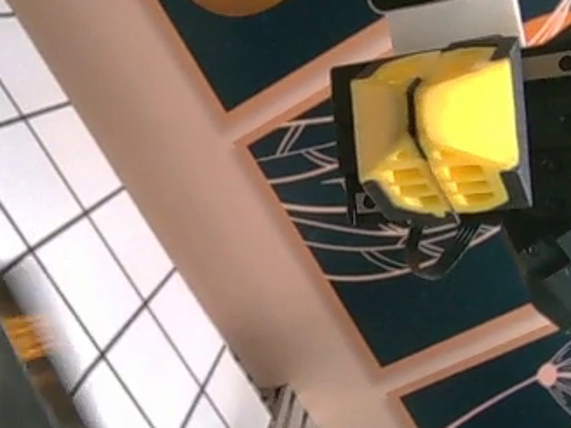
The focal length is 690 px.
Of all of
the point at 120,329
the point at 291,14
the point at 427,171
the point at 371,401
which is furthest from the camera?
the point at 371,401

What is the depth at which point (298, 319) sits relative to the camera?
2.676 feet

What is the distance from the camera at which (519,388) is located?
80.2 centimetres

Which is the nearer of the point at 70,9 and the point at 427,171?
the point at 427,171

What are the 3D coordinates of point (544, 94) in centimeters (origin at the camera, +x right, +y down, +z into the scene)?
(9.9, -4.5, 26.8)

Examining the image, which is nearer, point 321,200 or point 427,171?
point 427,171

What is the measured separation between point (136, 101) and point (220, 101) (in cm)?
9.5

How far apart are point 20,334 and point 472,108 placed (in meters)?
0.38

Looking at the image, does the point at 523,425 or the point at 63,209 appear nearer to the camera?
the point at 63,209

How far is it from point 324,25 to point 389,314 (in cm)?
33.0

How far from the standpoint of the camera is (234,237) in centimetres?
79.6

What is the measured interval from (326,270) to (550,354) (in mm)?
270

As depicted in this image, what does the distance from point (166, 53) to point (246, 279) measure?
27.2cm

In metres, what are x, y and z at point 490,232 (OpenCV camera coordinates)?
(0.221, 0.020, 0.754)

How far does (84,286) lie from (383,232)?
0.35 meters

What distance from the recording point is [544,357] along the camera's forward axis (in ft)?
2.58

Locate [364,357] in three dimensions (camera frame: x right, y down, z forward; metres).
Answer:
(0.094, 0.171, 0.820)

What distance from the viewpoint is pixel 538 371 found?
2.599 feet

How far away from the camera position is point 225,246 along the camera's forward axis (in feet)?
2.63

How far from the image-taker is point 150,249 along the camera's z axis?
697 mm

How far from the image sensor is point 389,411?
2.740 ft

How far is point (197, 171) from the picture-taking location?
78.0 cm

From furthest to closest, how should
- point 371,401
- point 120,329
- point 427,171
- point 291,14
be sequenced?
point 371,401, point 291,14, point 120,329, point 427,171
